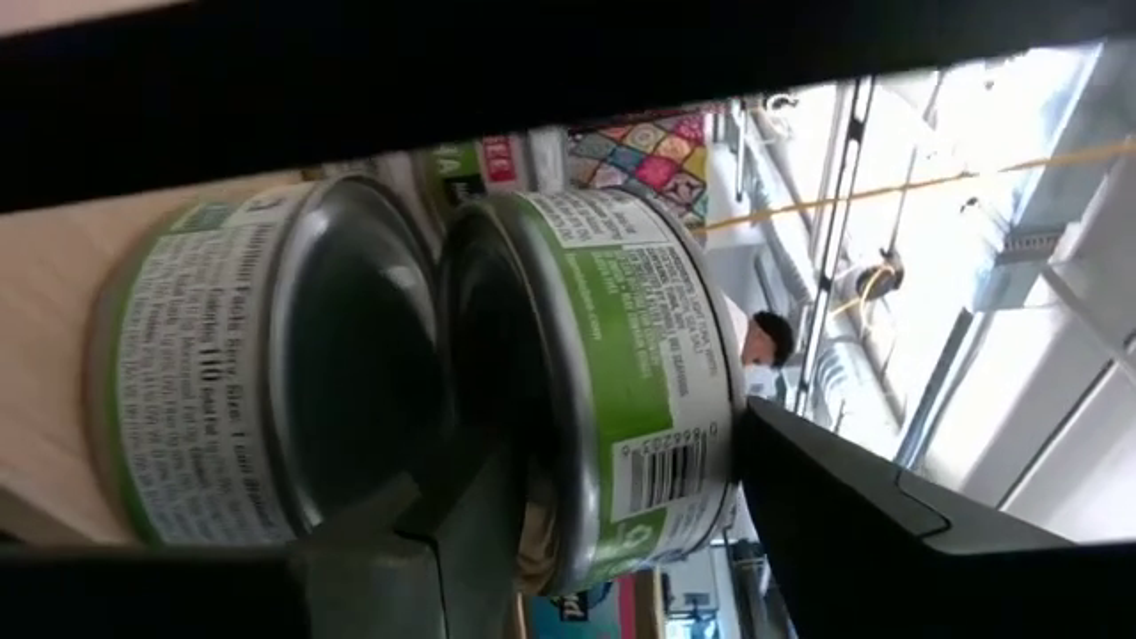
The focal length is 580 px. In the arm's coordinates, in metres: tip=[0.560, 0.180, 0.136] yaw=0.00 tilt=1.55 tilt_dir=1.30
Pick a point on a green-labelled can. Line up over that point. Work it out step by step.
Green-labelled can: at (611, 355)
Spot straight below the gripper: (360, 440)
Error right in the picture: about -0.023 m (as if seen from straight overhead; perspective puts the point's pixel right of the landing spot)
Error up in the picture: about -0.006 m (as if seen from straight overhead; perspective puts the point's pixel above the landing spot)
Picture right, in the arm's axes = (cos(yaw), sin(yaw)) = (cos(0.00), sin(0.00)) = (1.000, 0.000)
Picture up, in the arm's axes = (-sin(yaw), cos(yaw)) = (0.000, 1.000)
Move = error right * picture right + error up * picture up = -0.023 * (1.000, 0.000) + (-0.006) * (0.000, 1.000) = (-0.023, -0.006) m
New position = tip + move = (0.560, 0.180) + (-0.023, -0.006) = (0.537, 0.174) m
Length of the move = sqrt((-0.023)^2 + (-0.006)^2) = 0.024 m
Lined up already (within 0.02 m)? 0.024 >= 0.02, so no
